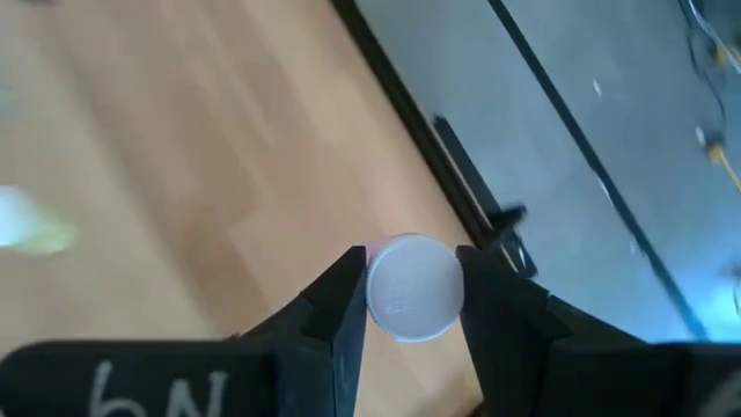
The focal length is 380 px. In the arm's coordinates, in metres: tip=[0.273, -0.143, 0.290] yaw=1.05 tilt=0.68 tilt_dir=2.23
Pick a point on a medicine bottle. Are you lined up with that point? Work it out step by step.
Medicine bottle: pixel (416, 287)
Going straight down, the gripper lands at: (404, 270)
Gap right in the image ≈ -0.002 m
Gap up in the image ≈ -0.006 m
Image right, in the arm's axes = (cos(yaw), sin(yaw)) = (cos(1.05), sin(1.05)) = (0.498, 0.867)
Image up, in the arm's axes = (-sin(yaw), cos(yaw)) = (-0.867, 0.498)
Move = gap right × image right + gap up × image up = -0.002 × (0.498, 0.867) + (-0.006) × (-0.867, 0.498) = (0.004, -0.005) m
Target = tip + move = (0.273, -0.143) + (0.004, -0.005) = (0.277, -0.148) m
Distance to move = √(0.004² + (-0.005)²) = 0.006 m
Lined up (within 0.02 m)? 0.006 < 0.02, so yes
